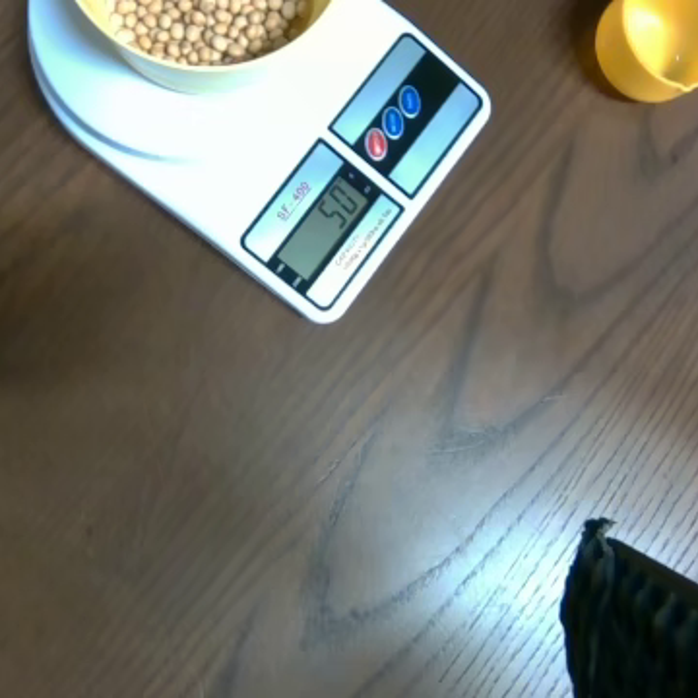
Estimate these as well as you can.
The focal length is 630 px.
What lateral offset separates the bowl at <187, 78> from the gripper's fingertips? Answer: For the bowl at <187, 78>: 3.6 centimeters left.
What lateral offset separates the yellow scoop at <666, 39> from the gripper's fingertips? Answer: For the yellow scoop: 21.2 centimeters right.
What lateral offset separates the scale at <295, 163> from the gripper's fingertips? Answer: For the scale: 1.1 centimeters right.
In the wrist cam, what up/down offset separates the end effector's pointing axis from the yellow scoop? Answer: A correction of 7.4 centimeters up.
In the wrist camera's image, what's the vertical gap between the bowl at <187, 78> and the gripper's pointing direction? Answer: You need 5.8 centimeters up.
